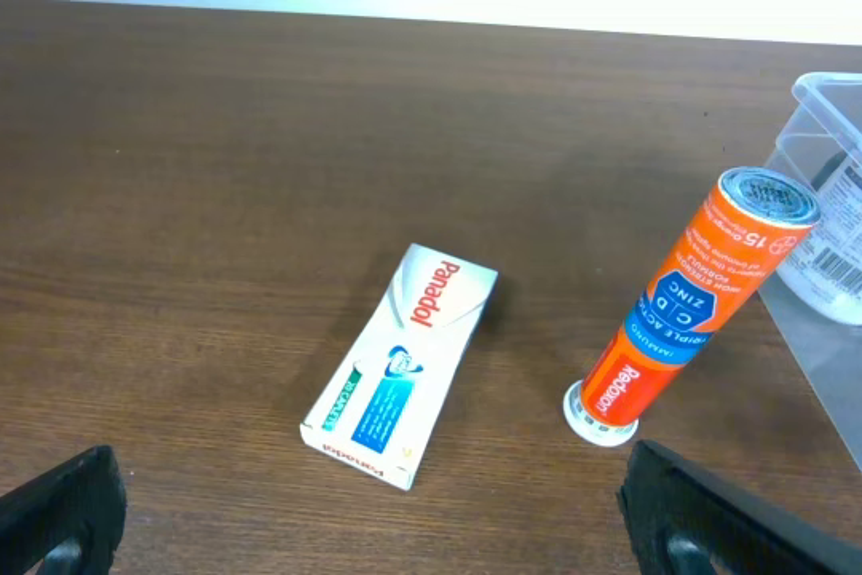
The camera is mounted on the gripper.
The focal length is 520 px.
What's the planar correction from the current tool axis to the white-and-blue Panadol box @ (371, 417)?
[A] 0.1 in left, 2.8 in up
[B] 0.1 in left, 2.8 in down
[B] 0.1 in left, 2.8 in down
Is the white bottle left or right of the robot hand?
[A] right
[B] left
[A] right
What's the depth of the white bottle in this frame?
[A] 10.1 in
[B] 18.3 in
[A] 10.1 in
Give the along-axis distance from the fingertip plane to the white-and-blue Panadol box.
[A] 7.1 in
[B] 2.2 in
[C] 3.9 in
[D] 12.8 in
[C] 3.9 in
